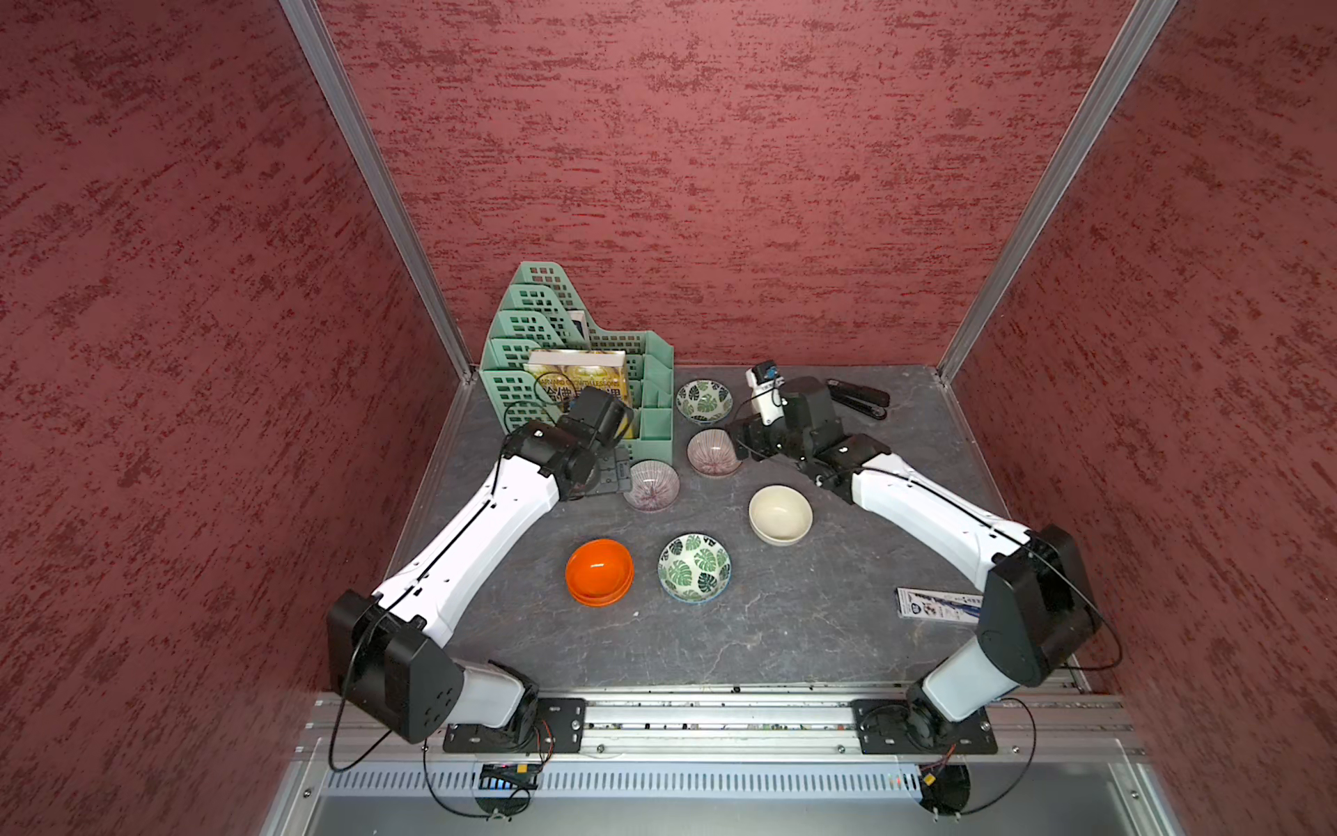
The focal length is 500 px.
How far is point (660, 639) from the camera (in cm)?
83.9
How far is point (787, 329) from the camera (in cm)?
118.8
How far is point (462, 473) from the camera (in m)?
1.042
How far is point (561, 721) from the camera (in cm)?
75.1
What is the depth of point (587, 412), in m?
0.616
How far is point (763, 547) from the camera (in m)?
0.936
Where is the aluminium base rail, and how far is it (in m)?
(624, 730), 0.764 m
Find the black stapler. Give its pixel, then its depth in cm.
(870, 402), 112.7 cm
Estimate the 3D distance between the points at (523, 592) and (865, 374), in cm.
90.3
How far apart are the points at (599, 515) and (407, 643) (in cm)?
59.5
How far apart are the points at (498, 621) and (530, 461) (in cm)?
47.2
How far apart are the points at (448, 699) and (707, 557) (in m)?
0.517
